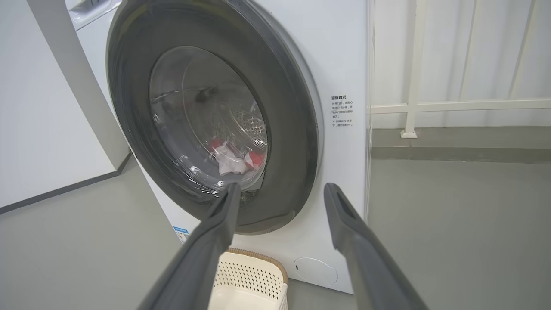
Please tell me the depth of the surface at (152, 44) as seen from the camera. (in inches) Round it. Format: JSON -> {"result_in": 14}
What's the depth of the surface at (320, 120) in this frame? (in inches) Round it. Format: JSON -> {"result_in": 12}
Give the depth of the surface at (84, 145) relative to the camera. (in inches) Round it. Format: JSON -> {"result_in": 48}
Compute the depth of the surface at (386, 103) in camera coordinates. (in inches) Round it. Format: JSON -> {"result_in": 37}
